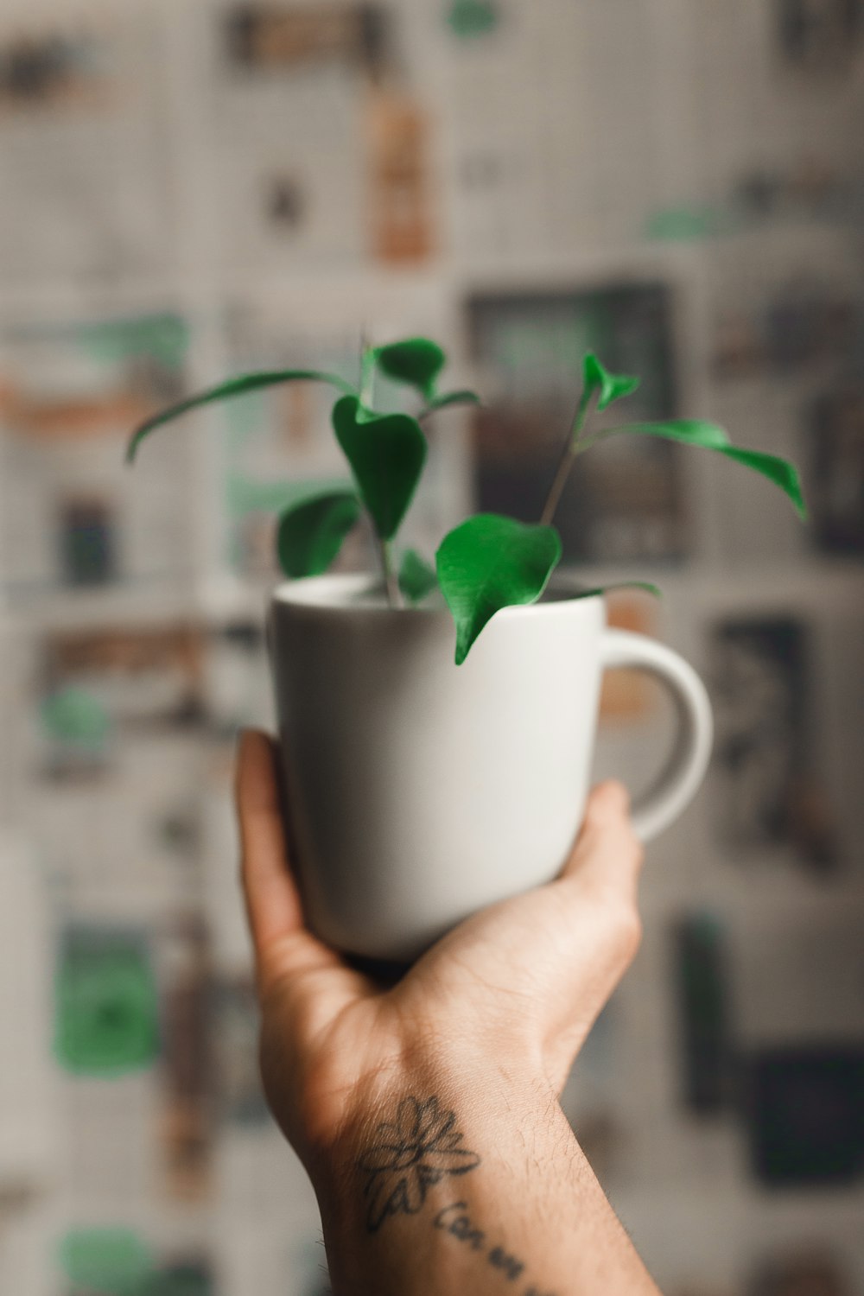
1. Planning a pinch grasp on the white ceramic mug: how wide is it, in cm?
11.0 centimetres.
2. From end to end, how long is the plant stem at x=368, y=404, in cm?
6.8 centimetres.
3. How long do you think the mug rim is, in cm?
9.1 centimetres.
